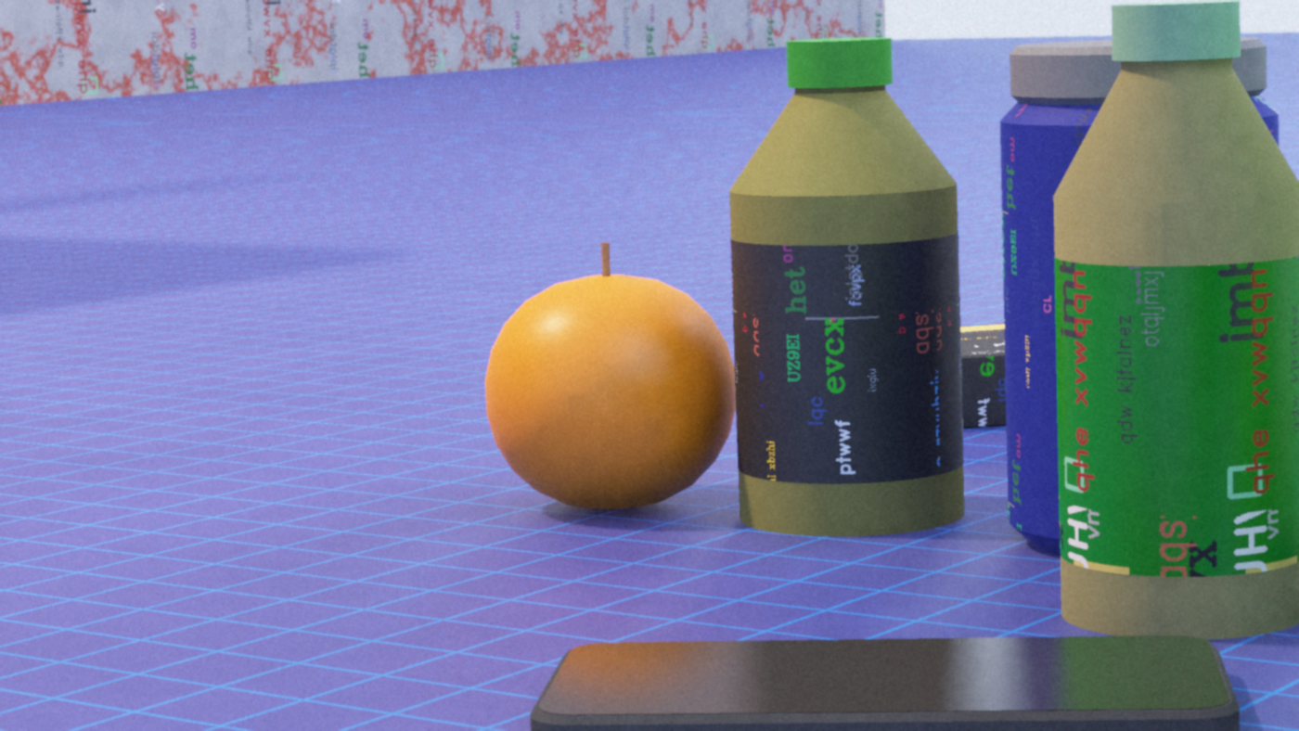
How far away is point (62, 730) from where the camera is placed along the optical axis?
65.5 cm

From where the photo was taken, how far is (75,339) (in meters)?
1.388

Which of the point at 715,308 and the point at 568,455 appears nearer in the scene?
the point at 568,455

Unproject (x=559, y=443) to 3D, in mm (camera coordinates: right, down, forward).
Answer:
(-26, 23, 870)

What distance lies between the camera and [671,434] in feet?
2.855

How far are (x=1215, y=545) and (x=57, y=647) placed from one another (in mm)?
280

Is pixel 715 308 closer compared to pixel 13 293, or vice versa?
pixel 715 308

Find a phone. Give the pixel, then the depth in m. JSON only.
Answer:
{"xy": [893, 686], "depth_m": 0.633}

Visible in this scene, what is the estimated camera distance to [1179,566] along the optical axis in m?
0.700

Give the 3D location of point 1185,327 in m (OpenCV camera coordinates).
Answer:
(0.123, -0.009, 0.692)

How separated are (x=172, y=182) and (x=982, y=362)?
61.16 inches

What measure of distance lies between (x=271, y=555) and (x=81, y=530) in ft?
0.265

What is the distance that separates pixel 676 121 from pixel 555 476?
2333mm

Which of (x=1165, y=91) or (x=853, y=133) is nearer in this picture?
(x=1165, y=91)

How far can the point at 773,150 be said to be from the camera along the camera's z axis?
2.785 ft

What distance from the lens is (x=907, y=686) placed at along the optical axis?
2.074 ft

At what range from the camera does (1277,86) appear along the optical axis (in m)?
3.478

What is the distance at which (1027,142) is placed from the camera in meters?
0.791
